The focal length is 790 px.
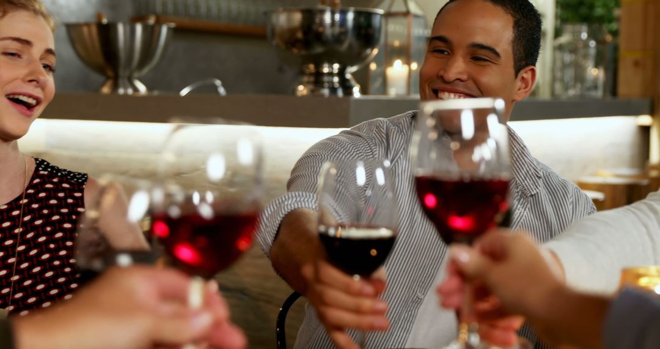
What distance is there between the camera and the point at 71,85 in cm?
436

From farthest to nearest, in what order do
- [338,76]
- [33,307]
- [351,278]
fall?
[338,76]
[33,307]
[351,278]

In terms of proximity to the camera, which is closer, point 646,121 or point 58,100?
point 58,100

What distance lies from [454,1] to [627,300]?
45.2 inches

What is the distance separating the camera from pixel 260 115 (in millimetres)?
2330

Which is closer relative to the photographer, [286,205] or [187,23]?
[286,205]

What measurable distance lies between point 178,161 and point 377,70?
2672 millimetres

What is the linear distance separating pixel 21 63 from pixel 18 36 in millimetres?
56

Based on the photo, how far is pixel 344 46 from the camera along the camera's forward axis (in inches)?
97.1

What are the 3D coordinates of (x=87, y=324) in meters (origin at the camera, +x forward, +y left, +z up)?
(0.61, 0.19, -0.12)

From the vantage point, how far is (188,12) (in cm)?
470

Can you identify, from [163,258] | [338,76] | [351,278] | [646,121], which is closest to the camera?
[163,258]

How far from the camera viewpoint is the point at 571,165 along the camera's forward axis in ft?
12.2

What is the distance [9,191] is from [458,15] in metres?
1.02

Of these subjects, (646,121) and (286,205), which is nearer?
(286,205)

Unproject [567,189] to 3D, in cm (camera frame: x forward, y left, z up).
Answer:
(161, -49, -3)

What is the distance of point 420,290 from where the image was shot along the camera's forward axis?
154cm

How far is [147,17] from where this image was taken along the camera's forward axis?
4477 mm

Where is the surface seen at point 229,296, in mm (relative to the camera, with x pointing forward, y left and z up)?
(2578, 328, -396)

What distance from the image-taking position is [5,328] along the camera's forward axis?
64 centimetres

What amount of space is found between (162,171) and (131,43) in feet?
7.58

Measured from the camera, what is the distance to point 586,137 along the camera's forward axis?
3.85m

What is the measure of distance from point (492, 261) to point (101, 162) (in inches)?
88.0
